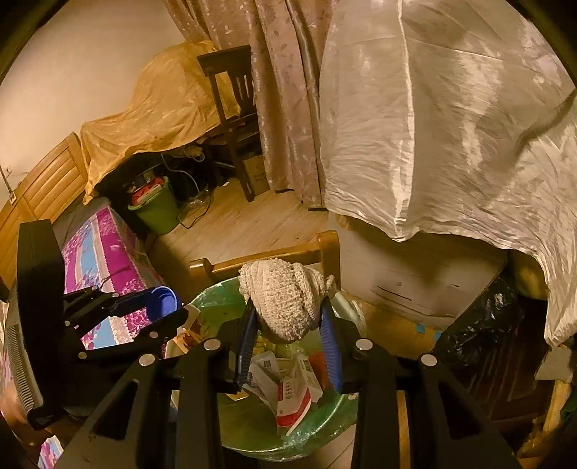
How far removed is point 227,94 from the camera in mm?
997

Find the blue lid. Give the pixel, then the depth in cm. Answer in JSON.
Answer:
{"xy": [162, 298], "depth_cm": 19.0}

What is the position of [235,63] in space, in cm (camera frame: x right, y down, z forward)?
(-26.2, -91.9, 81.0)

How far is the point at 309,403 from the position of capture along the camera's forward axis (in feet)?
0.588

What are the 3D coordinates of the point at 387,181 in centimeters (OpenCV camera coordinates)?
(12.8, -8.3, 25.6)

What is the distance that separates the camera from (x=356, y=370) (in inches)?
2.58

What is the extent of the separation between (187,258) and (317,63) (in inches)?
47.79

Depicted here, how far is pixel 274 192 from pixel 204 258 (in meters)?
1.127

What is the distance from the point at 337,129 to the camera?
13.05 inches

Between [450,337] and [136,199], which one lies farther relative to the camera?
[136,199]

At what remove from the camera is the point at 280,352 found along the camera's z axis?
0.355m

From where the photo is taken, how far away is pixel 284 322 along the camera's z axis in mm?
106

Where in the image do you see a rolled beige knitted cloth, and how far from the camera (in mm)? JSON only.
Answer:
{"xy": [284, 299], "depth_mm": 110}

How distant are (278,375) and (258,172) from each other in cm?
124.5

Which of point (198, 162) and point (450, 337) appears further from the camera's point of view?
point (198, 162)

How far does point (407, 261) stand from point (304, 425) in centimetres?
48.5

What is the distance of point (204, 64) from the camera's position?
723 millimetres

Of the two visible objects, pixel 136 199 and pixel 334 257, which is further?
pixel 136 199

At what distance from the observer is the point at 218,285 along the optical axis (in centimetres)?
31.0
